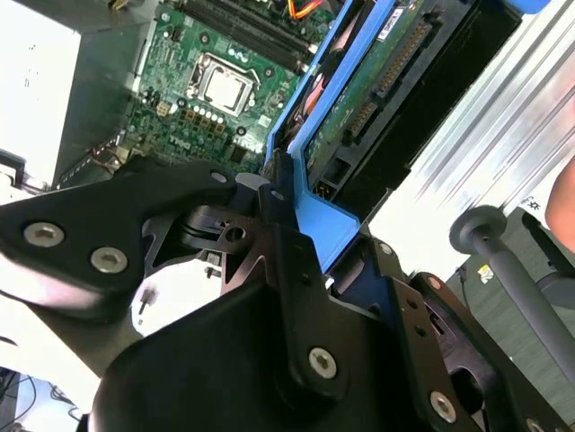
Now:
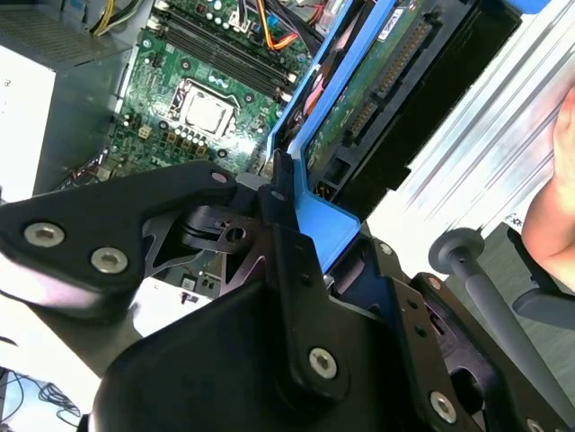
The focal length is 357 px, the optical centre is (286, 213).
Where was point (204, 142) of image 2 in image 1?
[223, 119]
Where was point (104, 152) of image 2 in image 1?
[121, 133]
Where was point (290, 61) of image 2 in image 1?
[311, 33]
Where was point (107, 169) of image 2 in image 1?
[125, 148]
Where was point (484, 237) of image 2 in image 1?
[506, 215]
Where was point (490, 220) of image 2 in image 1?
[514, 198]
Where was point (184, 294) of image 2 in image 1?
[209, 269]
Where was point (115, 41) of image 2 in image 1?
[133, 15]
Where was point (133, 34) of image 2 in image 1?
[151, 8]
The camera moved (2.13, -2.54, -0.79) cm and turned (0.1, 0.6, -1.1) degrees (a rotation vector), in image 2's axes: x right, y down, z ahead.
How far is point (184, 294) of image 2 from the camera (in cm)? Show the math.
Match in image 1: (209, 269)
Lens distortion: small
With the camera's turn undone = (209, 269) rotated by (-0.1, -0.6, 1.1) degrees = (204, 268)
Parallax in y = 268 - 294 = -26 px
Pixels from centre = 268 - 213 = 55 px
Depth = (focal length * move down - pixels from centre * move ahead) / parallax = (357 * (-2.54) - 55 * (-0.79)) / (-26) = (-906.78 - (-43.45)) / (-26) = -863.33 / (-26) = 33.2 cm
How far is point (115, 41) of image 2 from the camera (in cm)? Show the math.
Match in image 1: (133, 15)
Lens distortion: small
With the camera's turn undone = (133, 15) rotated by (-0.1, -0.6, 1.1) degrees = (133, 12)
Parallax in y = 12 - 41 = -29 px
Pixels from centre = 12 - 213 = -201 px
Depth = (focal length * move down - pixels from centre * move ahead) / parallax = (357 * (-2.54) - (-201) * (-0.79)) / (-29) = (-906.78 - 158.79) / (-29) = -1065.57 / (-29) = 36.7 cm
